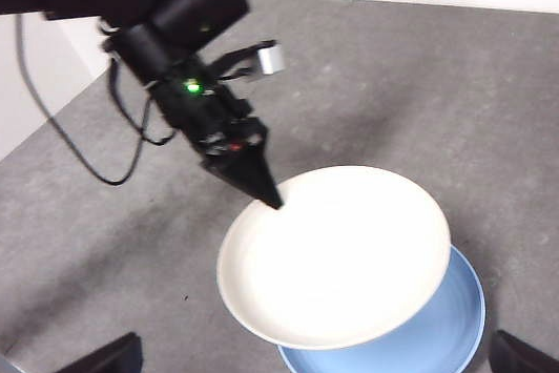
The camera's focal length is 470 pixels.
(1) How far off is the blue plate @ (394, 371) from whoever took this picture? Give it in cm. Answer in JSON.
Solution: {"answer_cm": 43.4}
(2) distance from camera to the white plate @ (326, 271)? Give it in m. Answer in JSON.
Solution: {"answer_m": 0.413}
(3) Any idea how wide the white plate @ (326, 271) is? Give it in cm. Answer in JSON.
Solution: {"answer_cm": 18.9}
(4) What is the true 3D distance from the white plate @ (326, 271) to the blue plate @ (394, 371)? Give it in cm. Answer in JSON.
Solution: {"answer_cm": 11.4}
